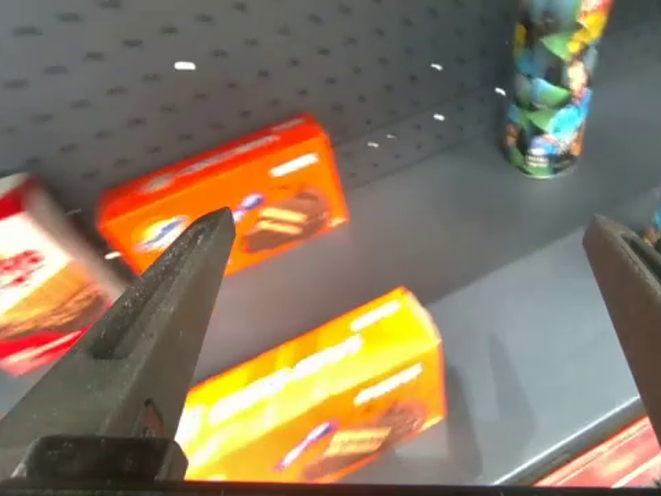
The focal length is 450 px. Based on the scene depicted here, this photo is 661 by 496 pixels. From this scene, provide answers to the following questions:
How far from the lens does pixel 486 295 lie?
341mm

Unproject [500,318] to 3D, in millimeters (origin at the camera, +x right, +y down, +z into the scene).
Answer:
(125, 52, 326)

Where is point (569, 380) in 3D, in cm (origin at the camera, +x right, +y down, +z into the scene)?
(15.7, 8.7, 28.6)

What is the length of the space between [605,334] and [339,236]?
22.4 centimetres

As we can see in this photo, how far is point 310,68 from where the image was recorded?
34.8cm

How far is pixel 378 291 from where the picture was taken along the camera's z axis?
0.36m

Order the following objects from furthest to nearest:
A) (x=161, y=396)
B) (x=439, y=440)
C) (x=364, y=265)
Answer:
(x=364, y=265)
(x=439, y=440)
(x=161, y=396)

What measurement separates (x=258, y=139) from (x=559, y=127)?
25.1cm

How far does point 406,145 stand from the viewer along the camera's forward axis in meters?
0.43

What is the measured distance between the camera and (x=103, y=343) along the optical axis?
0.275ft

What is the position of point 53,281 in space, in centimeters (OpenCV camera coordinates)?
(-18.6, 2.3, 32.6)

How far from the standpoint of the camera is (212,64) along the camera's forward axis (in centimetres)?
32.0

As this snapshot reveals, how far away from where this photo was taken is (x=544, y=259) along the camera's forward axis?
355 millimetres

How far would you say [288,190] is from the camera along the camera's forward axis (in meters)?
0.37

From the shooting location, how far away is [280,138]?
1.162ft

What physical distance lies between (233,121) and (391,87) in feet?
0.44

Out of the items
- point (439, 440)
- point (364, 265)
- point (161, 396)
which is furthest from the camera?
point (364, 265)

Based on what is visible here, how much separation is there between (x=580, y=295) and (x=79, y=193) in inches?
14.68

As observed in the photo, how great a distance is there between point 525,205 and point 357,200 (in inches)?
6.05

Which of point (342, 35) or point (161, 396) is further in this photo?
point (342, 35)

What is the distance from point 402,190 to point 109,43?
0.26 meters

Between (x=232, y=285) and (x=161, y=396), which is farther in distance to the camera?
(x=232, y=285)
